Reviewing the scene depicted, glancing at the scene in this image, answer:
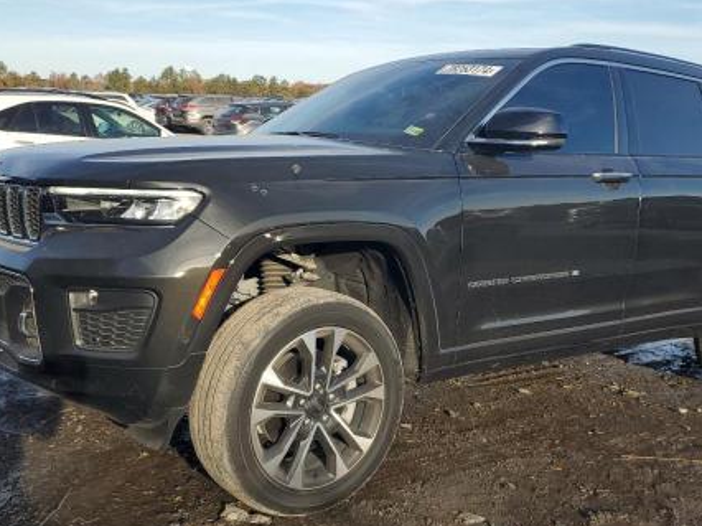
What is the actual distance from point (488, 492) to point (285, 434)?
0.97 metres

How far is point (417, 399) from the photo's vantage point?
5.08 metres

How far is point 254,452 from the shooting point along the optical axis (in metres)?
3.33

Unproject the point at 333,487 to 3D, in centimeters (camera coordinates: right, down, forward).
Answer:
(-7, 89, 355)

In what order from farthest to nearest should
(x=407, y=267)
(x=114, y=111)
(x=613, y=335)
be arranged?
(x=114, y=111) > (x=613, y=335) > (x=407, y=267)

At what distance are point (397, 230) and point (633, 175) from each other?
1.60m

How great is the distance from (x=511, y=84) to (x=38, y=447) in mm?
2758

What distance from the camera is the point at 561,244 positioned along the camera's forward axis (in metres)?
4.18

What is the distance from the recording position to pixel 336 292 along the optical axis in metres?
3.75

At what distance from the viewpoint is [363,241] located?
358 centimetres

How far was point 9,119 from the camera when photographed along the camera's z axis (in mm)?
11228

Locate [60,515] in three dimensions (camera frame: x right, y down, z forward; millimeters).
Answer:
(-1122, 974, 3514)

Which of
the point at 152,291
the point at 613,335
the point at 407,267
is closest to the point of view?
the point at 152,291

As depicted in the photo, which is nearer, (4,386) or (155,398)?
(155,398)

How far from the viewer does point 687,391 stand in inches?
214

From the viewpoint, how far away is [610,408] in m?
5.04

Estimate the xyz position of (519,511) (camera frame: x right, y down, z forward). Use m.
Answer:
(0.69, 1.02, 3.63)

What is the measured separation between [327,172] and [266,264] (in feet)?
1.59

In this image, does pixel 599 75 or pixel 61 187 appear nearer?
pixel 61 187

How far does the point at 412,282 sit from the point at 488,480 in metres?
0.99

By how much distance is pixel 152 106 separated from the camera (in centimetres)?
3748

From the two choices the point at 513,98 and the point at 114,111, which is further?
the point at 114,111

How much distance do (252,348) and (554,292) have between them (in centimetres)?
162
